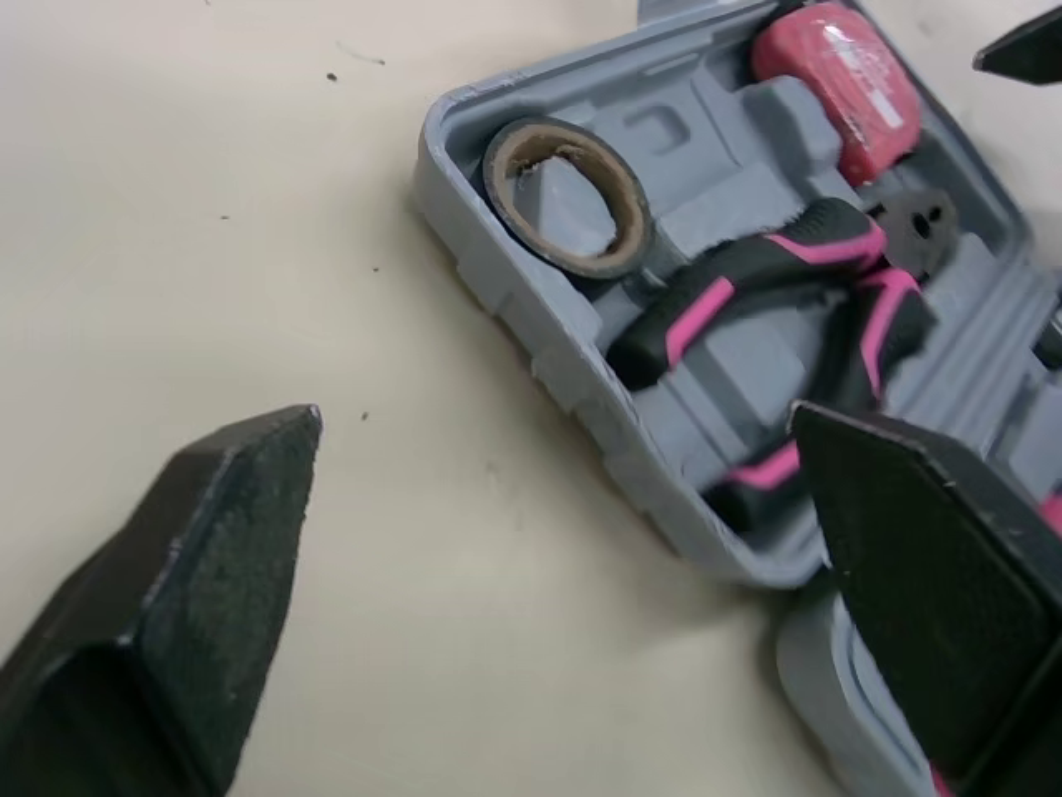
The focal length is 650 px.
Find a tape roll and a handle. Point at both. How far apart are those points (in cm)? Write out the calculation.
Tape roll: pixel (536, 140), depth ≈ 15.1 cm
Handle: pixel (835, 241), depth ≈ 17.5 cm
Difference across the image ≈ 8.3 cm
Depth difference = 17.5 - 15.1 = 2.4 cm
Distance = sqrt(difference across the image^2 + depth difference^2) = sqrt(8.3^2 + 2.4^2) = 8.6 cm
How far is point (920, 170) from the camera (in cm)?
22.8
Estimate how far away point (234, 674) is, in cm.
6.8
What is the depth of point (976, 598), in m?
0.062
